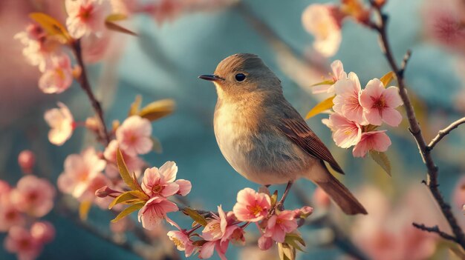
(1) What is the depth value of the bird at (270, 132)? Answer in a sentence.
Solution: The distance from the camera to the bird at (270, 132) is 20.5 inches.
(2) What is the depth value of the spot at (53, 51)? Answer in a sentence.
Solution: The distance from the camera to the spot at (53, 51) is 20.4 inches.
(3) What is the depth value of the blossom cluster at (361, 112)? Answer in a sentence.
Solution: The distance from the camera to the blossom cluster at (361, 112) is 16.5 inches.
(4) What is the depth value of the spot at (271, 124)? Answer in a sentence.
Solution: The distance from the camera to the spot at (271, 124) is 20.6 inches.
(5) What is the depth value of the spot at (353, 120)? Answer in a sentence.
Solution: The distance from the camera to the spot at (353, 120) is 16.5 inches.
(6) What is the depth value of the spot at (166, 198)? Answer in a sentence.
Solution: The distance from the camera to the spot at (166, 198) is 16.8 inches.
